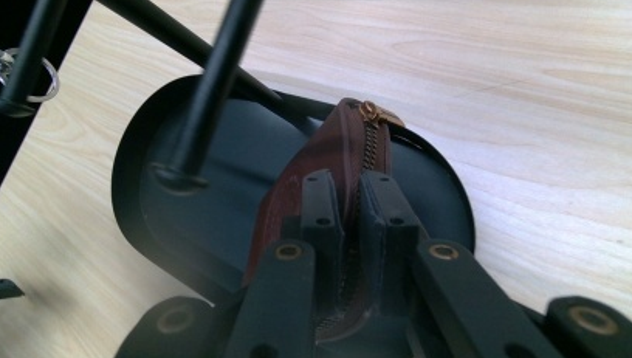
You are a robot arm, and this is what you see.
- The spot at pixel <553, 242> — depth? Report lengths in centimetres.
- About 18.3 centimetres from the camera.
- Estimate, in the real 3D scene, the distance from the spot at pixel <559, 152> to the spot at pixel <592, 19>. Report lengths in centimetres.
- ~8.3 centimetres
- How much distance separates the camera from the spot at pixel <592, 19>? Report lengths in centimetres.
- I'd estimate 19.7 centimetres.
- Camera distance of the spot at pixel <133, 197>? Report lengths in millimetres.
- Maybe 307 millimetres.
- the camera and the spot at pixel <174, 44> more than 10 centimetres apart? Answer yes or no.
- Yes
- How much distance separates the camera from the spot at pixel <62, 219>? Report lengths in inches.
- About 14.1 inches.
